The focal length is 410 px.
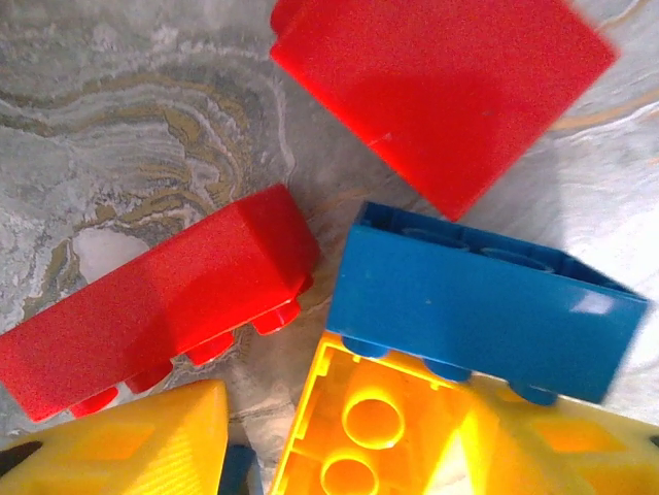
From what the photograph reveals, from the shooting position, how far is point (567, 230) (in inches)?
3.53

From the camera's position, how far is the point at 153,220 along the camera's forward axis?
0.336 ft

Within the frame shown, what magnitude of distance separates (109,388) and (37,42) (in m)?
0.083

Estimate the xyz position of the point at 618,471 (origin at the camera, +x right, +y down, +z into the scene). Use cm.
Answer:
(4.0, 3.1, 5.6)

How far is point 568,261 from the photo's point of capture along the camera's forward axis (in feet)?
0.263

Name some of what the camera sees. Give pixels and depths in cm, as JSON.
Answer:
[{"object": "yellow-orange brick", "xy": [381, 433], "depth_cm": 8.6}, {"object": "blue brick", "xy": [474, 304], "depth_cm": 6.3}]

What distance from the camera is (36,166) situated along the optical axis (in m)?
0.103

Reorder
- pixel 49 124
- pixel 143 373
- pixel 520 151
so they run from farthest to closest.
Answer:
pixel 49 124, pixel 143 373, pixel 520 151

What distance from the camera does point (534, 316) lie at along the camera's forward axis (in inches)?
2.44

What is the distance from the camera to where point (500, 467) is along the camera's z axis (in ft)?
0.228

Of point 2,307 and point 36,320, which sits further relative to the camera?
point 2,307

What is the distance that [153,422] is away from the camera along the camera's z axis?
0.230 feet

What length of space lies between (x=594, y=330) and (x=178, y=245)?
0.068 m

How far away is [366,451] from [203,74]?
0.306 ft

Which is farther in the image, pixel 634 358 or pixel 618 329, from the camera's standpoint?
pixel 634 358

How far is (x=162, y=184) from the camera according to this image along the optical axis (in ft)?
0.327

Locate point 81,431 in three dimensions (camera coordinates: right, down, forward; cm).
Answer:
(-4.3, 3.1, 6.8)

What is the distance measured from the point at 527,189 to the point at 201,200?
3.00 inches
